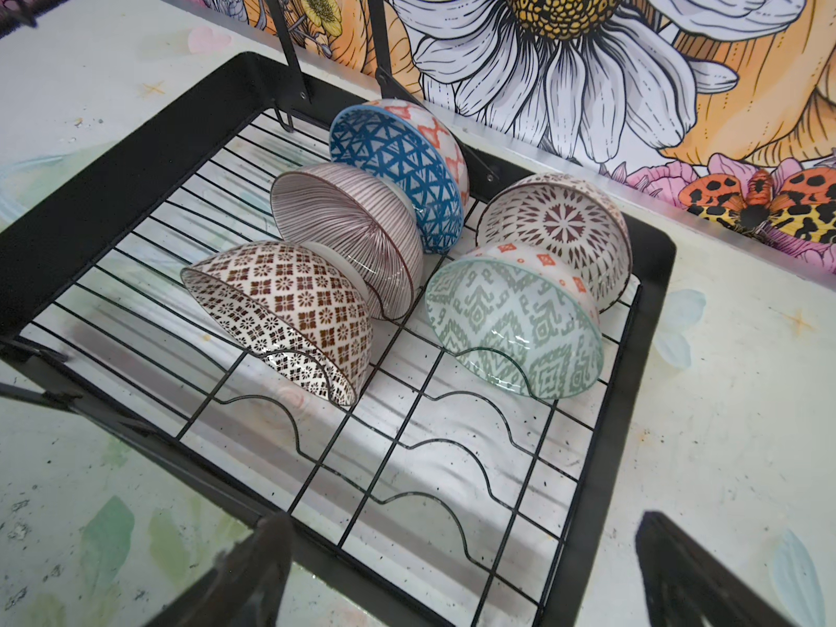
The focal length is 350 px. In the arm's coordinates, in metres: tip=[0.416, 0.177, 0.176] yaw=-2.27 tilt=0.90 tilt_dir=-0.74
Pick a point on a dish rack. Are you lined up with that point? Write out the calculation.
Dish rack: pixel (443, 488)
Spot straight below the gripper: (452, 517)
Error right in the picture ≈ -0.006 m
Error up in the picture ≈ 0.017 m
Picture right, in the arm's axes = (cos(yaw), sin(yaw)) = (cos(-2.27), sin(-2.27)) = (-0.644, -0.765)
Picture up, in the arm's axes = (-sin(yaw), cos(yaw)) = (0.765, -0.644)
Move = error right · picture right + error up · picture up = -0.006 · (-0.644, -0.765) + 0.017 · (0.765, -0.644) = (0.017, -0.006) m
New position = tip + move = (0.416, 0.177) + (0.017, -0.006) = (0.433, 0.171) m
Length of the move = √(0.017² + (-0.006)²) = 0.018 m
Lined up (within 0.02 m)? 0.018 < 0.02, so yes
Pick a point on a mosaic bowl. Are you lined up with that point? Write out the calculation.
Mosaic bowl: pixel (276, 294)
Spot straight below the gripper: (452, 517)
Error right in the picture ≈ -0.088 m
Error up in the picture ≈ 0.093 m
Picture right, in the arm's axes = (cos(yaw), sin(yaw)) = (cos(-2.27), sin(-2.27)) = (-0.644, -0.765)
Picture up, in the arm's axes = (-sin(yaw), cos(yaw)) = (0.765, -0.644)
Move = error right · picture right + error up · picture up = -0.088 · (-0.644, -0.765) + 0.093 · (0.765, -0.644) = (0.128, 0.007) m
New position = tip + move = (0.416, 0.177) + (0.128, 0.007) = (0.544, 0.184) m
Length of the move = √(0.128² + 0.007²) = 0.128 m
Lined up (within 0.02 m)? 0.128 ≥ 0.02, so no
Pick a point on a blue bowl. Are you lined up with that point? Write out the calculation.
Blue bowl: pixel (377, 142)
Spot straight below the gripper: (452, 517)
Error right in the picture ≈ -0.056 m
Error up in the picture ≈ 0.221 m
Picture right, in the arm's axes = (cos(yaw), sin(yaw)) = (cos(-2.27), sin(-2.27)) = (-0.644, -0.765)
Picture up, in the arm's axes = (-sin(yaw), cos(yaw)) = (0.765, -0.644)
Move = error right · picture right + error up · picture up = -0.056 · (-0.644, -0.765) + 0.221 · (0.765, -0.644) = (0.205, -0.099) m
New position = tip + move = (0.416, 0.177) + (0.205, -0.099) = (0.621, 0.078) m
Length of the move = √(0.205² + (-0.099)²) = 0.228 m
Lined up (within 0.02 m)? 0.228 ≥ 0.02, so no
